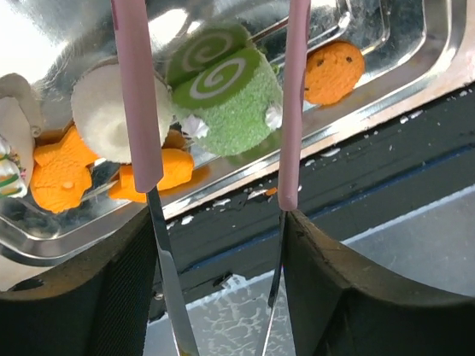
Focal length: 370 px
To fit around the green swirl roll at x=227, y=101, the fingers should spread 6 cm.
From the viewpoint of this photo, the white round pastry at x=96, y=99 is 19 cm away.
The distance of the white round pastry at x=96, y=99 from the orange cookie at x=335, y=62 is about 14 cm.
